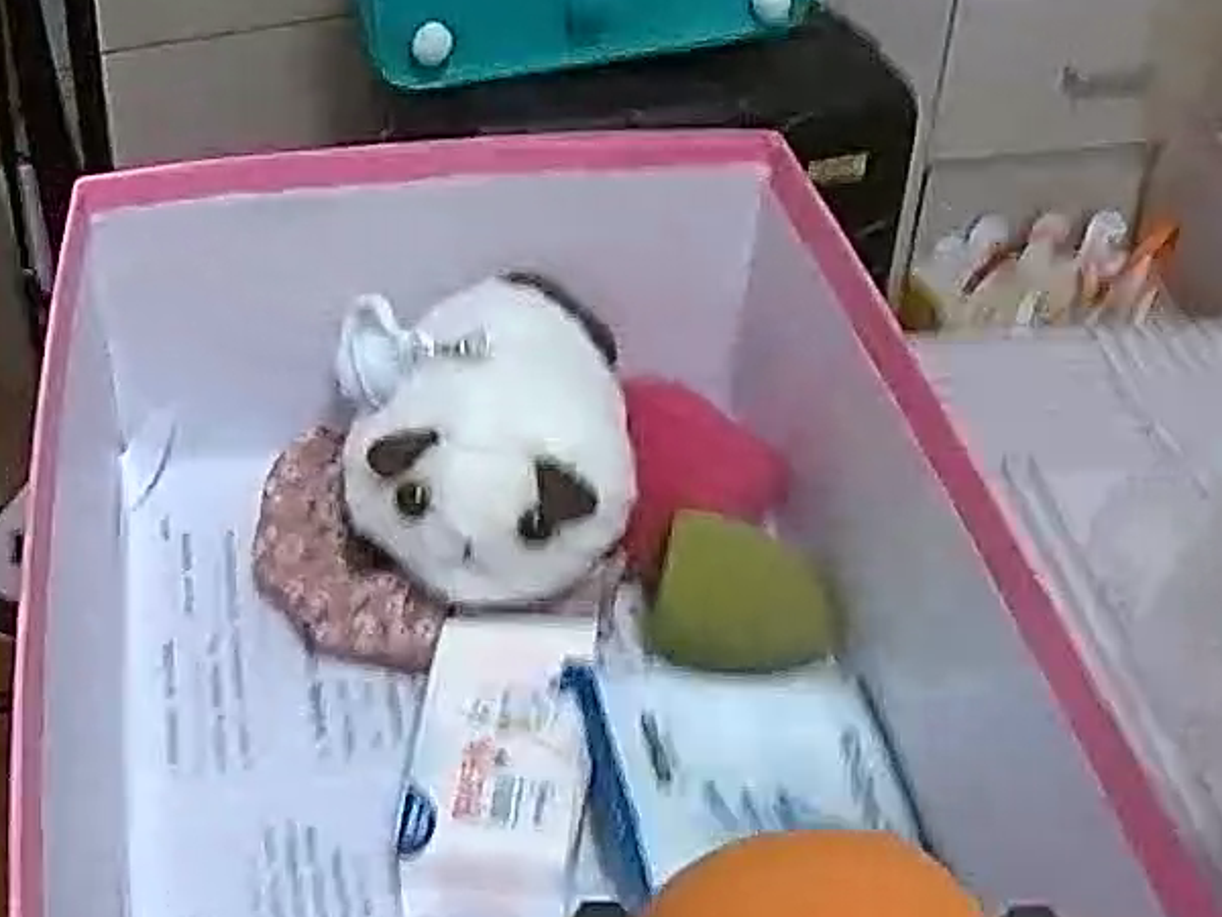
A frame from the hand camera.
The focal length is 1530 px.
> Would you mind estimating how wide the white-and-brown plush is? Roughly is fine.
71mm
